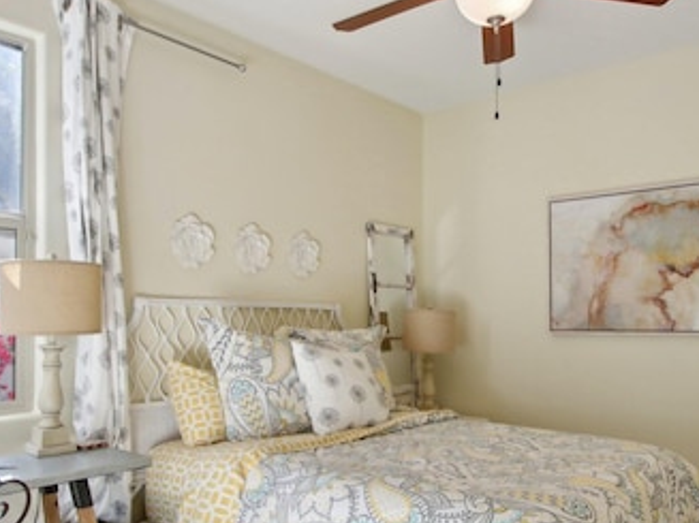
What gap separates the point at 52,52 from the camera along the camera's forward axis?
2790mm

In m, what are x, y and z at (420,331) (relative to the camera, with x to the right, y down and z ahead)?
(0.42, 0.43, 3.90)

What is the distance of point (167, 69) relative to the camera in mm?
3170

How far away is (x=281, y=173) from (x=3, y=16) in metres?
1.42

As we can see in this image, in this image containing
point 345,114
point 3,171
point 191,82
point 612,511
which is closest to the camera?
point 612,511

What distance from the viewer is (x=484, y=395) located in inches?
161

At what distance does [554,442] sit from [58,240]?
6.90 ft

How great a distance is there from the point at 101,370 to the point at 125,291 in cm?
40

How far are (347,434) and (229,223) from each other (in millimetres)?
1283

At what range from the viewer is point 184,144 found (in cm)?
320

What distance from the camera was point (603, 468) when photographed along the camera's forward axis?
2.00m

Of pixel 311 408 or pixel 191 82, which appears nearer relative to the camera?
pixel 311 408

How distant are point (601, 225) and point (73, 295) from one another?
8.93ft

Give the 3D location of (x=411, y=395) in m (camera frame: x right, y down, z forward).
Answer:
(0.40, 0.87, 4.18)

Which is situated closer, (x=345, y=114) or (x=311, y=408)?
(x=311, y=408)

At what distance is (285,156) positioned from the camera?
3674 millimetres

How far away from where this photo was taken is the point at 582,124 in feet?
12.4

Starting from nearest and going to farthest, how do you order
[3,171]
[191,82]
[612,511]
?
1. [612,511]
2. [3,171]
3. [191,82]

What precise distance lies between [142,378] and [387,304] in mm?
1764

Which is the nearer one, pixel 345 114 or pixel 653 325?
pixel 653 325

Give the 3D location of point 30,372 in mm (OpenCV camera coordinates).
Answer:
(-1232, 439, 2602)

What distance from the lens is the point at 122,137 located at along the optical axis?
2961mm

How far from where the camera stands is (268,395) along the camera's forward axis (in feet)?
8.86
